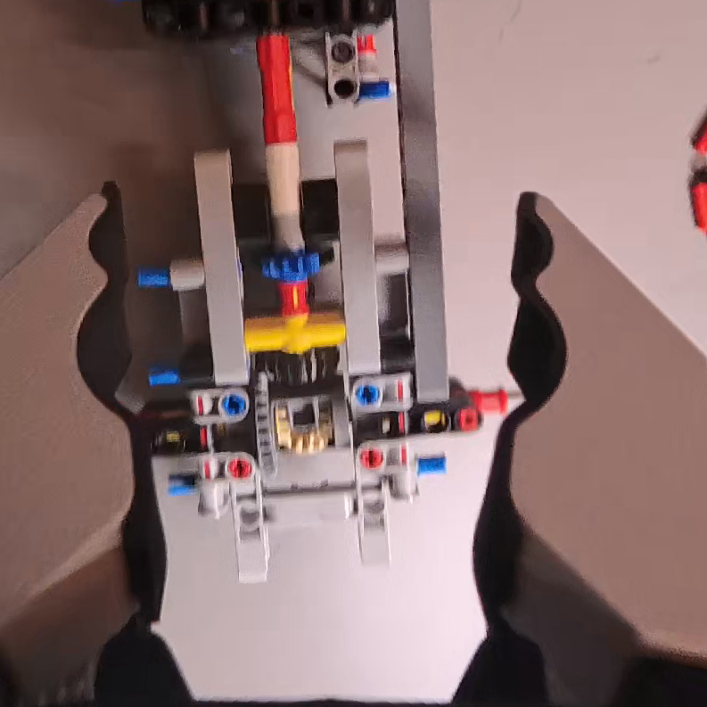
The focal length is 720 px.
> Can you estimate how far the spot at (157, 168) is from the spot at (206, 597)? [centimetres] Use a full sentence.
A straight line from the spot at (206, 597) to the spot at (157, 168) would be 12.8 cm long.
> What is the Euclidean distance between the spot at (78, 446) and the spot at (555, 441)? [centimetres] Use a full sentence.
In the real scene, the spot at (78, 446) and the spot at (555, 441) are separated by 5.2 cm, point to point.
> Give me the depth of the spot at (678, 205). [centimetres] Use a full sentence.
The spot at (678, 205) lies at roughly 24.2 cm from the camera.
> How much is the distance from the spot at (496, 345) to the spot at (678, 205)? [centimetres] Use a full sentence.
The spot at (678, 205) lies at a distance from the spot at (496, 345) of about 8.0 cm.
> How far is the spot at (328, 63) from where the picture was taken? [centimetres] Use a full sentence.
Along the camera's viewing axis, the spot at (328, 63) is 16.4 cm out.
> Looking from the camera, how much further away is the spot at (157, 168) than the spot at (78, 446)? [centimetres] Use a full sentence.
The camera's distance to the spot at (157, 168) is greater than its distance to the spot at (78, 446) by 11.9 cm.
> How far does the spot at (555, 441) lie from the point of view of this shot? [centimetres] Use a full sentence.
Seen from the camera, the spot at (555, 441) lies at a depth of 8.2 cm.
